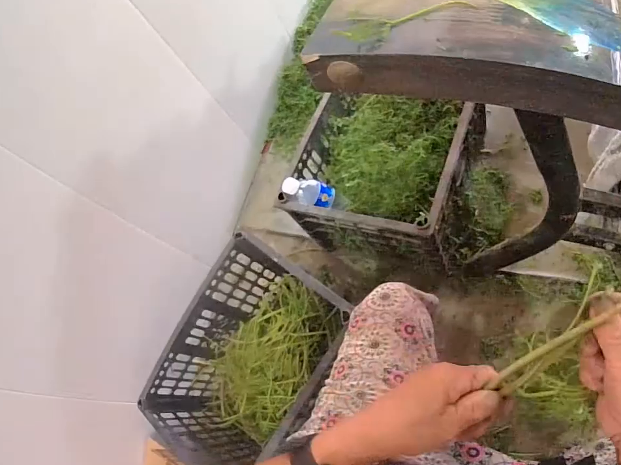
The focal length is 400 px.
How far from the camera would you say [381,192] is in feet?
2.709

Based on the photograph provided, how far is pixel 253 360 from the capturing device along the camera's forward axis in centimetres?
82.0

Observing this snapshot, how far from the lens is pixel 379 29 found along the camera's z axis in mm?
277

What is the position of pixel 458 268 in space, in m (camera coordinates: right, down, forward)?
(0.349, 0.082, 0.906)

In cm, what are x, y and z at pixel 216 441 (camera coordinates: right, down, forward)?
(-24.9, 47.8, 84.8)

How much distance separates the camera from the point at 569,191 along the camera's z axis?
1.433ft

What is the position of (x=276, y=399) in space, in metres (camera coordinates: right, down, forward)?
(-0.085, 0.352, 0.811)

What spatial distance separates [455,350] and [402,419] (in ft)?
2.324

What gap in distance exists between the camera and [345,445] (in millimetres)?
248

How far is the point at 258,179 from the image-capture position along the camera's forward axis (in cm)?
125.5

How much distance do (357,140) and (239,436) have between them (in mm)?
778

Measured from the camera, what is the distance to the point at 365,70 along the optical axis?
291 millimetres

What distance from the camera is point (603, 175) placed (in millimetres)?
514

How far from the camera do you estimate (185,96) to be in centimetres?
99.5
